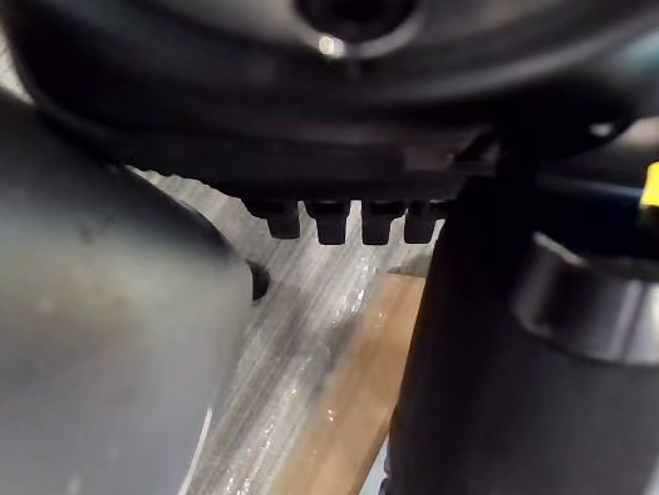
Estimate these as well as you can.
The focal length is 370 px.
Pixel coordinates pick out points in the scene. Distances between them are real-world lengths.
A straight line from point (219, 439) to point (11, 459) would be 67.1 centimetres long.
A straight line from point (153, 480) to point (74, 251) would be 5.3 centimetres long.
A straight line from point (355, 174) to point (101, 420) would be 6.2 centimetres long.
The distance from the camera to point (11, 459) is 5.5 centimetres.
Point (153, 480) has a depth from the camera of 8.2 centimetres.
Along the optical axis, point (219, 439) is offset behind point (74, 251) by 57.7 centimetres.
